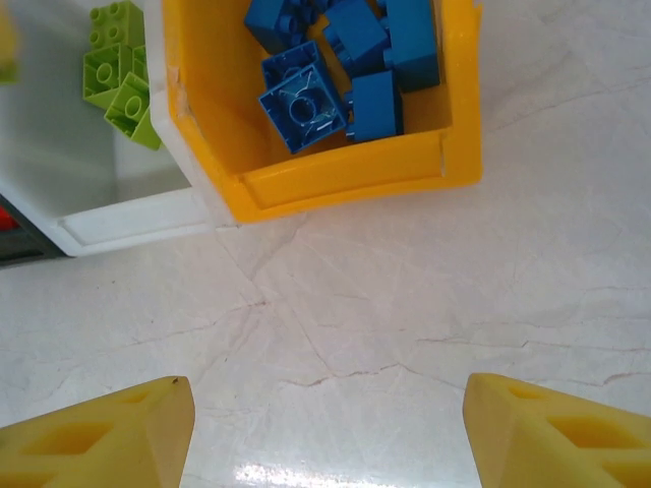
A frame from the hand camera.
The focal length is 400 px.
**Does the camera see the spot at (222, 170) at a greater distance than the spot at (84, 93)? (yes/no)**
No

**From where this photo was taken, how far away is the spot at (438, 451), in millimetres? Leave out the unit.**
195

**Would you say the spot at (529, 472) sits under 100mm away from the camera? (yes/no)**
Yes

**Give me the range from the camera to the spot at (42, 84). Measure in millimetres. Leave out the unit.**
234

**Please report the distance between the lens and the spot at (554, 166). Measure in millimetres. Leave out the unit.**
187

